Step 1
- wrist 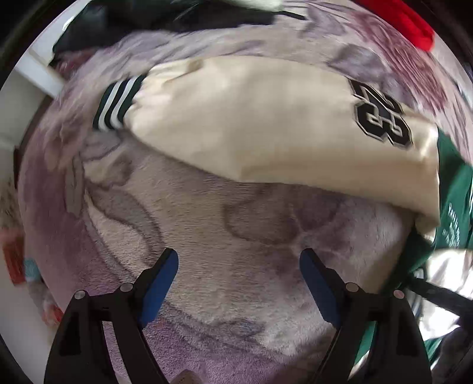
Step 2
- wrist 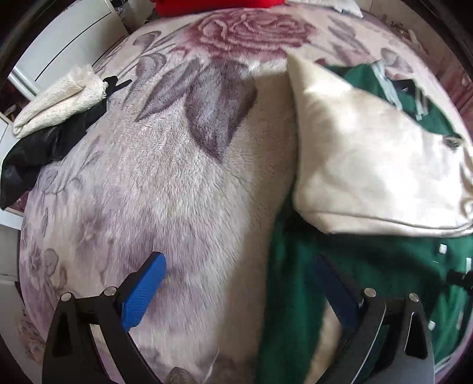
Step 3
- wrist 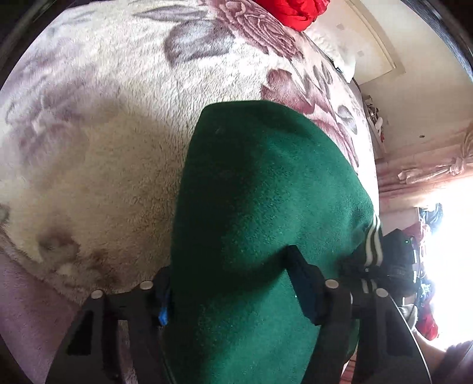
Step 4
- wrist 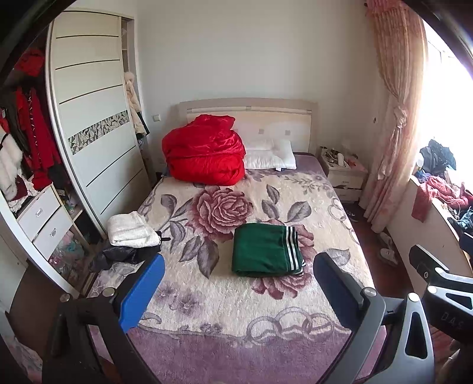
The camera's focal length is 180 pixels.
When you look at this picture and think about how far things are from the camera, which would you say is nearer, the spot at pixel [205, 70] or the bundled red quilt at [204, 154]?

The bundled red quilt at [204, 154].

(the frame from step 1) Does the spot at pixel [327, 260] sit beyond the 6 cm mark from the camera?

Yes.

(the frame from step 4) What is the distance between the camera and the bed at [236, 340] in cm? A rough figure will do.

About 52 cm.

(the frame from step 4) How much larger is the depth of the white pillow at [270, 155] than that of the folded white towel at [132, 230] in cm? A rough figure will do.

About 73 cm.

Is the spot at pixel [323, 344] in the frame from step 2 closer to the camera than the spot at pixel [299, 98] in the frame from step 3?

Yes.

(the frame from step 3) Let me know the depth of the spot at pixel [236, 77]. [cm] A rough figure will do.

About 24 cm.

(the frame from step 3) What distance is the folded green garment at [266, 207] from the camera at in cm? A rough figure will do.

About 11 cm.

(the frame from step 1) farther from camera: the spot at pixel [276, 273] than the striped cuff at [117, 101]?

No.

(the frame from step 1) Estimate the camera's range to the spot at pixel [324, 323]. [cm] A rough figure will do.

About 13 cm.

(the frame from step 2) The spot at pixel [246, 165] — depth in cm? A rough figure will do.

About 21 cm.

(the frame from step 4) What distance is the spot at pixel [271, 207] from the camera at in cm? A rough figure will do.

About 113 cm.

